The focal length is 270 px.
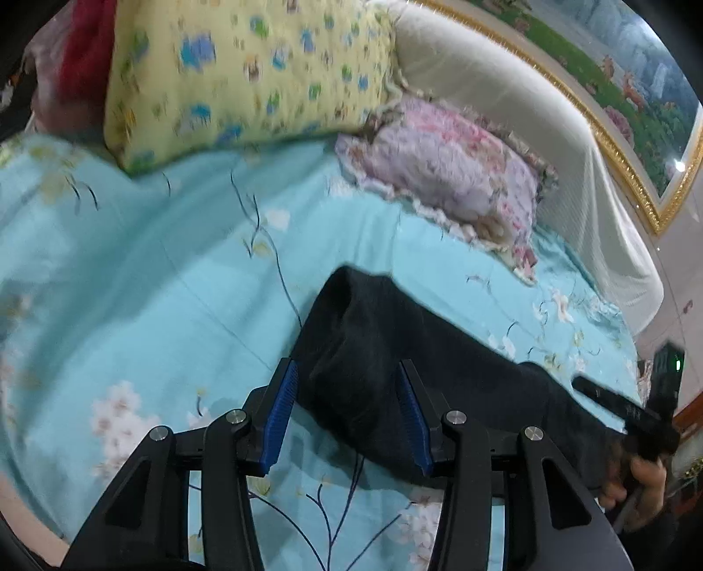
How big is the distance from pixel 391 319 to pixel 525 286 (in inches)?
15.96

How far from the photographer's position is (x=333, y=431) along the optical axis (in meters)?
0.16

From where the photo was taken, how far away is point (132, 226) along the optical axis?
14.8 cm

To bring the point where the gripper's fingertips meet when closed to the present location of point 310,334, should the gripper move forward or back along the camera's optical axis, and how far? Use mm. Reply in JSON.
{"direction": "forward", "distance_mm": 44}

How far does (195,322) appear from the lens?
15.9cm

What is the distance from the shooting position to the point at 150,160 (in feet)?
0.49

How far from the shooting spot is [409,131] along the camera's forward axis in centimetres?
39.1

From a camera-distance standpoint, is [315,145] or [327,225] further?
[315,145]

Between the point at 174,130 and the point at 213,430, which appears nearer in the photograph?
the point at 213,430

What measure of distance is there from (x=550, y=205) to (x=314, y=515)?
72.1 centimetres

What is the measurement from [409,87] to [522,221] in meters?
0.35

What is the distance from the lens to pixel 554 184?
0.45 metres

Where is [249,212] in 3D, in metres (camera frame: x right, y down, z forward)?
(-0.091, -0.079, 0.236)

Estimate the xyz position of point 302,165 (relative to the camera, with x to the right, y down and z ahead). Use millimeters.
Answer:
(-56, -168, 318)

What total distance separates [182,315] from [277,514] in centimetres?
13.6

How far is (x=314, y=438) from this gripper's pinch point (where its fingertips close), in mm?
59

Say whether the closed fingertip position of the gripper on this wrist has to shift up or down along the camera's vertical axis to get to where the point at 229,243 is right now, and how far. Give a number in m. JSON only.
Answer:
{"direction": "up", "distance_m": 0.078}

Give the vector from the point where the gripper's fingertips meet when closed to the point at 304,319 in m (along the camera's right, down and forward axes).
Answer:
(-0.031, -0.017, 0.070)

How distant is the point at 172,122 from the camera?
13.9 centimetres

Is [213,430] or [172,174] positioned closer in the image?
[213,430]

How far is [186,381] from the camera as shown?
0.13m

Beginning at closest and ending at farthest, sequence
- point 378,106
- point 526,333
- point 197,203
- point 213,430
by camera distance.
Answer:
point 213,430, point 197,203, point 526,333, point 378,106

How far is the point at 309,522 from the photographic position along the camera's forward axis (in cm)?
11.2

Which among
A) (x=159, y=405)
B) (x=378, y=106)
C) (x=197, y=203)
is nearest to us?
(x=159, y=405)

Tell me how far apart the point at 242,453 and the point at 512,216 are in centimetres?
54.0

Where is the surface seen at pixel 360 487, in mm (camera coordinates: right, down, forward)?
(9, 119, 137)

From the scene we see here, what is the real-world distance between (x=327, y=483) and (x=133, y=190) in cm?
23.8
